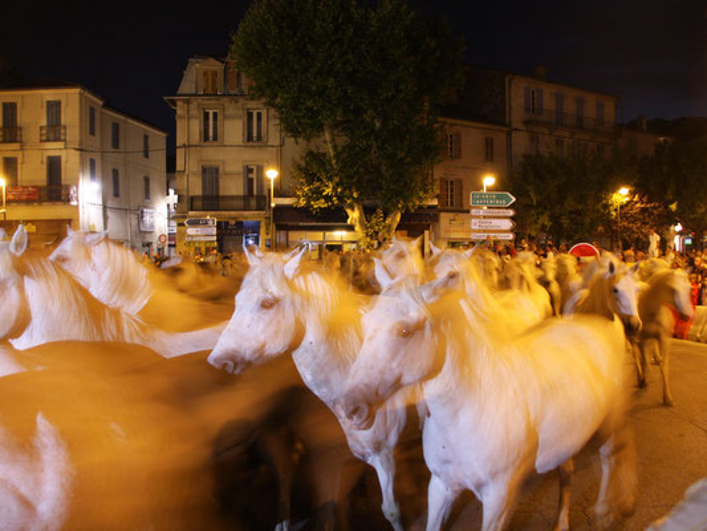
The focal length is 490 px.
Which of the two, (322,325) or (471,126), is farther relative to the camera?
(471,126)

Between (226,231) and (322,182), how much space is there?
8.68 m

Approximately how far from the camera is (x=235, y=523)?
11.9ft

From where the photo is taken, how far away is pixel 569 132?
1415 inches

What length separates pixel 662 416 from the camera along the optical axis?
6341mm

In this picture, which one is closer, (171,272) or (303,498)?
(303,498)

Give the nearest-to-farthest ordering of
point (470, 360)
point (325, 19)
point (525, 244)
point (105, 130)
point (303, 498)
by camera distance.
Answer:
point (470, 360) → point (303, 498) → point (525, 244) → point (325, 19) → point (105, 130)

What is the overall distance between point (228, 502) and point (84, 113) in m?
32.7

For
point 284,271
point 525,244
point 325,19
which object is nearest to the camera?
point 284,271

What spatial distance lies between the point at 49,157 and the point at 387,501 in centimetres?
3370

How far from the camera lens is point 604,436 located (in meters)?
3.75

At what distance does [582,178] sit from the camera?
3126 centimetres

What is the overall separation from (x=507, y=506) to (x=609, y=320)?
7.56 feet

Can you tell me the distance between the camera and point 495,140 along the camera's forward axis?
33992 mm

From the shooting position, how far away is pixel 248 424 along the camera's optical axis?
3406mm

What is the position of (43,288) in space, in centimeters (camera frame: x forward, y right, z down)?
(324, -208, 16)

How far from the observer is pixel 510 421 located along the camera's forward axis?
2662 millimetres

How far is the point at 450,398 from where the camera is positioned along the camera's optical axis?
2619mm

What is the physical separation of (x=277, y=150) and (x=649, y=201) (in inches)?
1096

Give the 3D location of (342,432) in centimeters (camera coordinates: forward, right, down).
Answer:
(382, -8, 130)

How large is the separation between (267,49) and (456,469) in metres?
22.6

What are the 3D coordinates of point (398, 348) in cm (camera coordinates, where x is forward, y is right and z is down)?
(247, 23, 42)

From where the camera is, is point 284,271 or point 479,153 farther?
point 479,153
